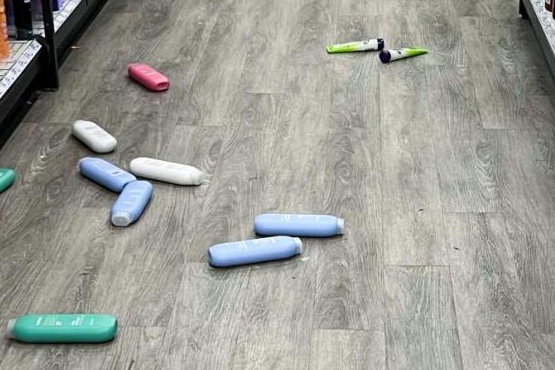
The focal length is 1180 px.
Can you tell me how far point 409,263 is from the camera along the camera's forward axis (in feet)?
11.2

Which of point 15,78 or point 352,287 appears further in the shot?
point 15,78

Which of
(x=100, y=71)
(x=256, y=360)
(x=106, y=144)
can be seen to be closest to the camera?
(x=256, y=360)

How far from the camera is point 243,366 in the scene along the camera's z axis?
294 cm

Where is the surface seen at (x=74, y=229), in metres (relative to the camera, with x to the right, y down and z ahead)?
(-0.62, 0.14, 3.66)

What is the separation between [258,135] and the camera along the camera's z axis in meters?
4.33

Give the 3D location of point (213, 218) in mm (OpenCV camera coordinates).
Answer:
(-199, 104, 3708)

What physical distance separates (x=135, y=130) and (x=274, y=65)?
0.89 metres

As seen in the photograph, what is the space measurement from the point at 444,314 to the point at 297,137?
51.6 inches

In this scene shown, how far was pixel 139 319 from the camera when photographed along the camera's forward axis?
3162 millimetres

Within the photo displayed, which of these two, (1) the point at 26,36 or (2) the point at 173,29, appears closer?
(1) the point at 26,36

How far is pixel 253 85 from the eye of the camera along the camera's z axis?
4.82m

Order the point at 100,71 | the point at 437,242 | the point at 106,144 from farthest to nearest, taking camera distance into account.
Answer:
the point at 100,71, the point at 106,144, the point at 437,242

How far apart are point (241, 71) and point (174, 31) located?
68 centimetres

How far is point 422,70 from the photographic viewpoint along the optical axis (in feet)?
16.3

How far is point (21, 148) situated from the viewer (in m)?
4.26

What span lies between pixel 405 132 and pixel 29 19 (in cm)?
153

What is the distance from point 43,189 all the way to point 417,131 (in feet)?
4.51

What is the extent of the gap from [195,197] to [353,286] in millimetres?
765

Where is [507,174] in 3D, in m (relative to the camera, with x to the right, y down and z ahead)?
(0.78, -0.04, 3.99)

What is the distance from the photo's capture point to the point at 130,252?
11.5 feet

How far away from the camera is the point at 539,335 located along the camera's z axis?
305 centimetres

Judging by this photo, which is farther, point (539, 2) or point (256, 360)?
point (539, 2)
